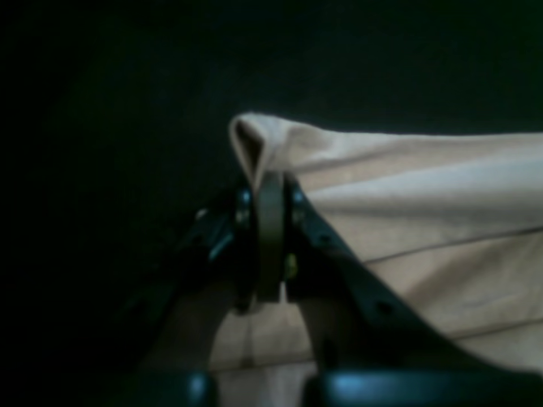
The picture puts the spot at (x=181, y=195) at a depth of 15.8 centimetres.
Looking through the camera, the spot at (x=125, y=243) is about 15.3 centimetres away.
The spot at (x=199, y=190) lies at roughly 15.9 centimetres from the camera.
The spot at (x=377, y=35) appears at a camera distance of 17.9 centimetres.
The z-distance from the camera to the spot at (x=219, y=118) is 16.5 centimetres.
